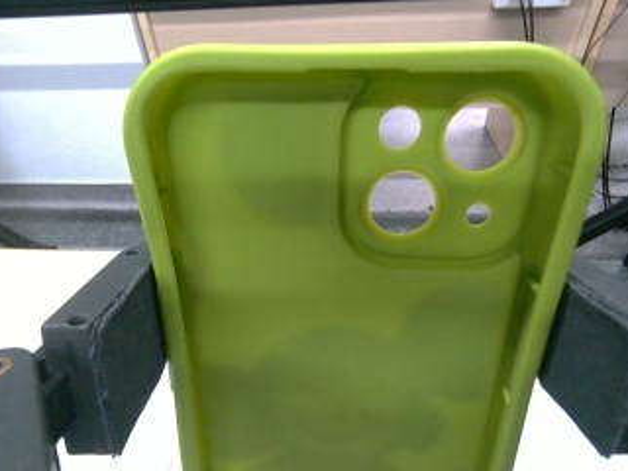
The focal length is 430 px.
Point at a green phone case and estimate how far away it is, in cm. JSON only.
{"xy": [360, 293], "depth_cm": 8.3}
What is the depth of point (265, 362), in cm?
8.9
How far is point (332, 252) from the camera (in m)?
0.080
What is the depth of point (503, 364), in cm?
8.5
